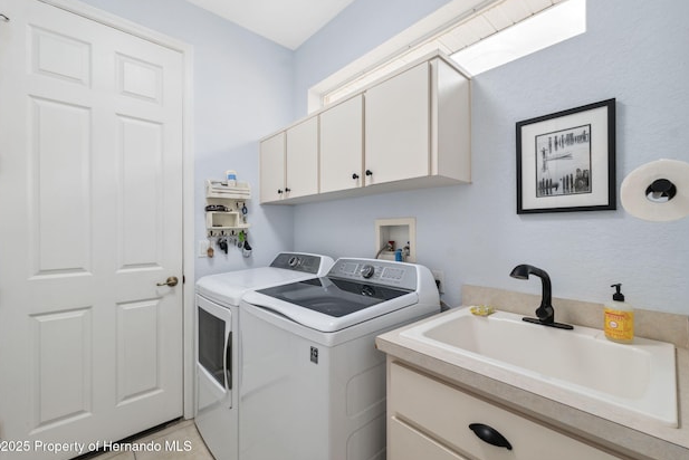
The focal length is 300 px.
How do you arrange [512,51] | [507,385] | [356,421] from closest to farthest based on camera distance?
[507,385], [356,421], [512,51]

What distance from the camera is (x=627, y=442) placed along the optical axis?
57 centimetres

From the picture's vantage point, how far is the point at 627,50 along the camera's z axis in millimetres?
1079

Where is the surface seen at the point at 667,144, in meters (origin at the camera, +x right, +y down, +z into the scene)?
(1.09, -0.29, 1.00)

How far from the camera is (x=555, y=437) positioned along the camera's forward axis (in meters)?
0.68

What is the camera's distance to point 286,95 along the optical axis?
8.64ft

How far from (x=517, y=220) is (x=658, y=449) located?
936 millimetres

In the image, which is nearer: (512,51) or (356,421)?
(356,421)

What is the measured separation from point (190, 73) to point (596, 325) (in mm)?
2661

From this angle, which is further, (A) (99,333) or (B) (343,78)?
(B) (343,78)

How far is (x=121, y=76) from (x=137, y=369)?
180 cm

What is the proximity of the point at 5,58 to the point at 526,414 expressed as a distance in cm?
263

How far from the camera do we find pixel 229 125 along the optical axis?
2275 mm

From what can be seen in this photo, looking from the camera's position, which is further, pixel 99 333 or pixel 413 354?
pixel 99 333

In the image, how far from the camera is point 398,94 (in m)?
1.39

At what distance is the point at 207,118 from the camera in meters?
2.16

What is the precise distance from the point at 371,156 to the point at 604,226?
998 millimetres

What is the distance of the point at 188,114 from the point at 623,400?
2490 millimetres

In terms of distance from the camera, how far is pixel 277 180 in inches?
87.3

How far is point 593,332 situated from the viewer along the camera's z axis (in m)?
1.09

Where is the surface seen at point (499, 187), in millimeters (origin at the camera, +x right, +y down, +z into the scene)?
(730, -203, 1400)

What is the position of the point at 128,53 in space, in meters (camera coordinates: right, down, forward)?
(-1.32, -1.09, 1.84)

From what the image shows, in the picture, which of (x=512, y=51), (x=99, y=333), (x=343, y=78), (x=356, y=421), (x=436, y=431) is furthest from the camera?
(x=343, y=78)
